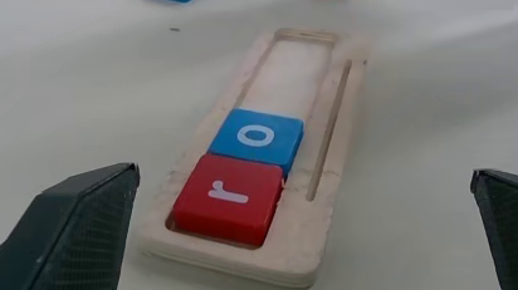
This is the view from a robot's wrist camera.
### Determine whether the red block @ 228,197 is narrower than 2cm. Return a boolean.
False

